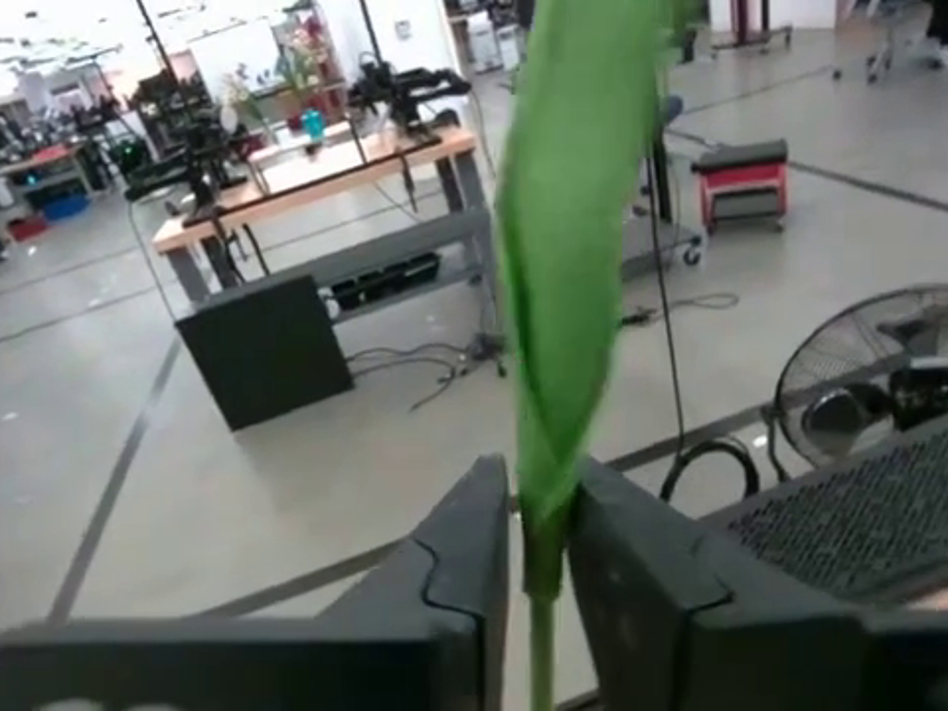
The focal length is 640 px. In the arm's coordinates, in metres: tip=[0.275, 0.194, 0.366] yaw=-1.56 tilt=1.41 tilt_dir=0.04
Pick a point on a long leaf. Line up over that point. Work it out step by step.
Long leaf: at (563, 257)
Spot straight below the gripper: (527, 473)
Gap right in the picture ≈ 0.011 m
Gap up in the picture ≈ -0.006 m (as if seen from straight overhead; perspective puts the point's pixel above the landing spot)
Picture right, in the arm's axes = (cos(yaw), sin(yaw)) = (cos(-1.56), sin(-1.56)) = (0.011, -1.000)
Picture up, in the arm's axes = (-sin(yaw), cos(yaw)) = (1.000, 0.011)
Move = gap right × picture right + gap up × picture up = 0.011 × (0.011, -1.000) + (-0.006) × (1.000, 0.011) = (-0.006, -0.011) m
New position = tip + move = (0.275, 0.194) + (-0.006, -0.011) = (0.269, 0.183) m
Length of the move = √((-0.006)² + (-0.011)²) = 0.013 m
Lined up before the move (within 0.02 m)? 0.013 < 0.02, so yes
